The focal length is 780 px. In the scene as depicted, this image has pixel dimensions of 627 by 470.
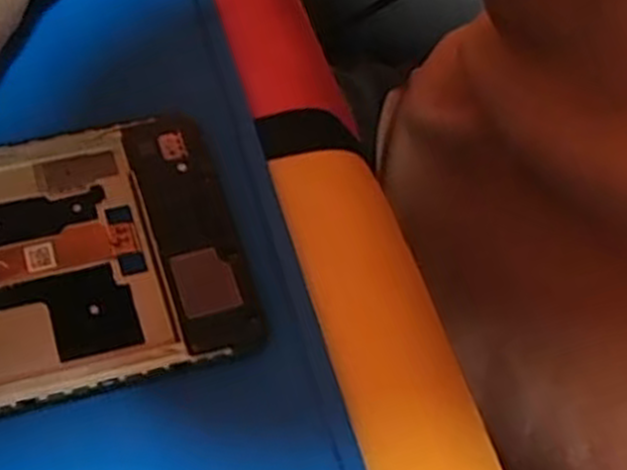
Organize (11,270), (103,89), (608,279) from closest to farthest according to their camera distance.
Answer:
(11,270), (103,89), (608,279)

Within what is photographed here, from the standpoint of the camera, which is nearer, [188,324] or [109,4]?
[188,324]

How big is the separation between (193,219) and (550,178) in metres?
0.24

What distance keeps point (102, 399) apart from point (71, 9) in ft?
0.40

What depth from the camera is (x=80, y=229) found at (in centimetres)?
19.6

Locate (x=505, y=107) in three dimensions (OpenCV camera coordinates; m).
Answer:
(0.093, -0.066, 0.430)

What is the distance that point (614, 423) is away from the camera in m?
0.28

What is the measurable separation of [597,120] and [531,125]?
56mm

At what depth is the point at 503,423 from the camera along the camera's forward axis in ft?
1.03

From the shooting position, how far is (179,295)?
191 millimetres

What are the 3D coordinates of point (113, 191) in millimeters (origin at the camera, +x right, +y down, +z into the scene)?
(-54, -12, 203)

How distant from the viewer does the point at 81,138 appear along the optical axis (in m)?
0.21

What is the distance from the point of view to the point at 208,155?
212 millimetres

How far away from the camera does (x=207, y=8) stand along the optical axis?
243 mm

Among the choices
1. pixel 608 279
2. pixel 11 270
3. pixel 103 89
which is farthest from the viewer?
pixel 608 279

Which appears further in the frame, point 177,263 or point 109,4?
point 109,4

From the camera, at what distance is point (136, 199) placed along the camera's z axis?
20.1 centimetres

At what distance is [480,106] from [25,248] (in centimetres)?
31.2

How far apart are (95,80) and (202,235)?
2.47 inches

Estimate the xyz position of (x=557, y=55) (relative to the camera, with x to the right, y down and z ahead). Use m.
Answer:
(0.105, -0.082, 0.382)

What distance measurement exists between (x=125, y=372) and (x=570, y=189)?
0.25 meters

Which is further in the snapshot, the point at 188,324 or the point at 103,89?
the point at 103,89

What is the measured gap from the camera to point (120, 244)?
0.20m
